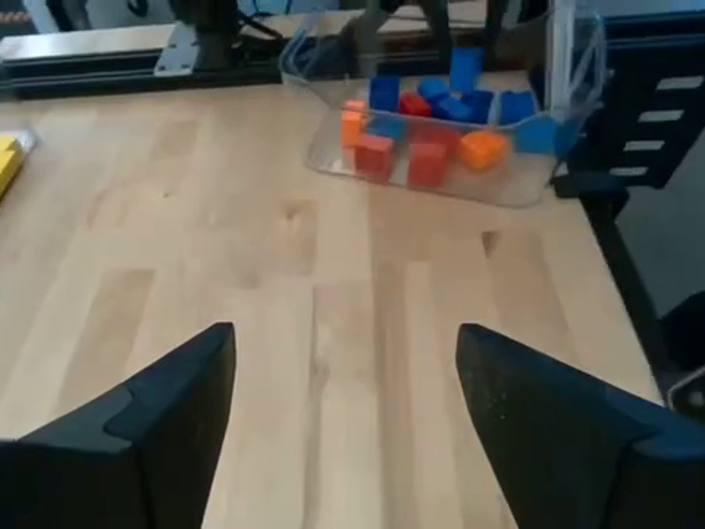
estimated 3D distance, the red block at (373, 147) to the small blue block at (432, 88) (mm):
104
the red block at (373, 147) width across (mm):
35
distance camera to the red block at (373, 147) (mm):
451
